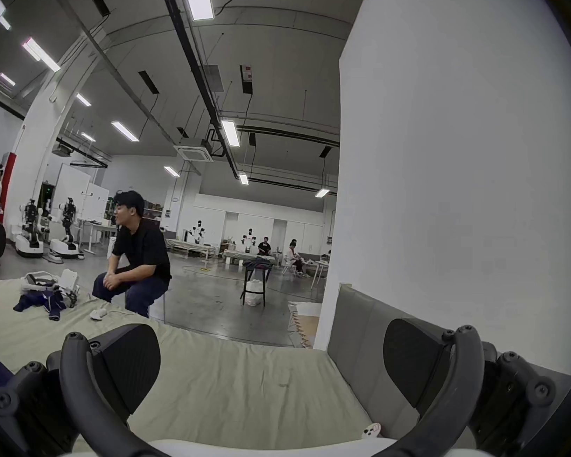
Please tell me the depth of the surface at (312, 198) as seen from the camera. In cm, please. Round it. 929 cm or so.
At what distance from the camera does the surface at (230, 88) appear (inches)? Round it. It's 193 in away.
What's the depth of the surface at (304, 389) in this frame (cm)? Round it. Close to 59 cm.
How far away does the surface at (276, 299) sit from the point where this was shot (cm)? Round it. I'd say 371 cm.
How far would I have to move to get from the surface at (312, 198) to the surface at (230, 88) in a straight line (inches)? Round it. It comes to 235 in.
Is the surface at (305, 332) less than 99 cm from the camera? No
